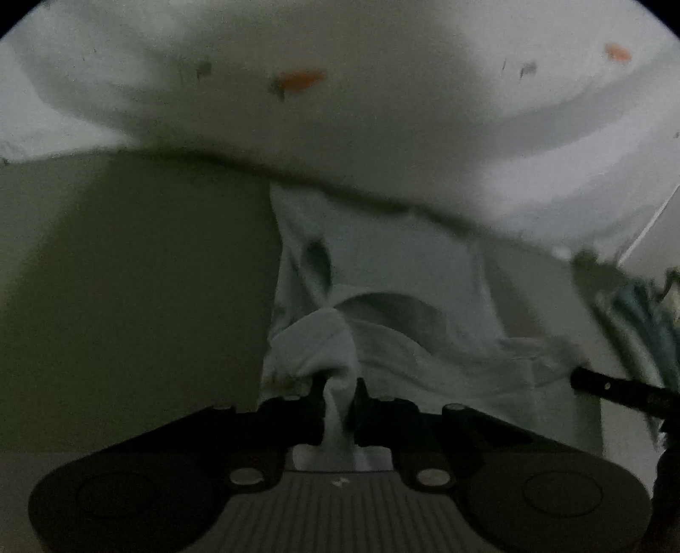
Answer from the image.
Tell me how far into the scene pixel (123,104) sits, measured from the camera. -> approximately 33.4cm
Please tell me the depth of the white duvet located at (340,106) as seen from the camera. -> approximately 36.4cm
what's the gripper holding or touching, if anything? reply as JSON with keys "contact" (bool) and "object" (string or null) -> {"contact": true, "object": "pale grey cloth"}
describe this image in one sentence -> A dim wrist-camera view of a black two-fingered gripper at a pale grey cloth on an olive-grey surface, with white fabric dotted with orange marks behind it.
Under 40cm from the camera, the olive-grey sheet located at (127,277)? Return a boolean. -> true
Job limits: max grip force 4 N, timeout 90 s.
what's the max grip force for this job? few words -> 4 N
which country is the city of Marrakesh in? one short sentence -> Marrakesh is in Morocco.
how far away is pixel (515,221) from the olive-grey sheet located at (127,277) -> approximately 62.4cm
